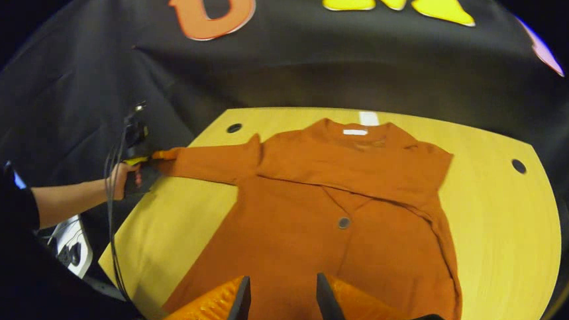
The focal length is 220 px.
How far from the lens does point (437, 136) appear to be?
46.8 centimetres

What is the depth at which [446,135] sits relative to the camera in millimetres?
463

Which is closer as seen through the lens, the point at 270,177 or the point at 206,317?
the point at 206,317

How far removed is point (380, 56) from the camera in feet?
1.486

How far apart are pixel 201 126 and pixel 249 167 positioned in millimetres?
548

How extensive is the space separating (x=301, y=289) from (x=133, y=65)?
99.1cm

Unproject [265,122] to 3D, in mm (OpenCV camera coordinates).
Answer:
(-60, -138, 670)

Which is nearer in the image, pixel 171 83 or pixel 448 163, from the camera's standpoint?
pixel 448 163

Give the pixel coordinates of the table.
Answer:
(512, 225)

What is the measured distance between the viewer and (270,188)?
0.434 m

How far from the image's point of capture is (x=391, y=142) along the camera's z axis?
1.531 feet

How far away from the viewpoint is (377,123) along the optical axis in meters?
0.555

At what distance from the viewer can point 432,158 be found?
395 mm

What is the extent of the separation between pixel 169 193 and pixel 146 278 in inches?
10.21

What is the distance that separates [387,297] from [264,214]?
27.2cm

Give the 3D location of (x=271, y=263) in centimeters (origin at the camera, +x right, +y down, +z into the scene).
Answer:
(-2.0, 18.6, 30.3)

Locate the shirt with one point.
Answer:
(333, 225)

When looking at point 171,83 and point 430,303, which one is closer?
point 430,303

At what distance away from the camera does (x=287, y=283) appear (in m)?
0.270
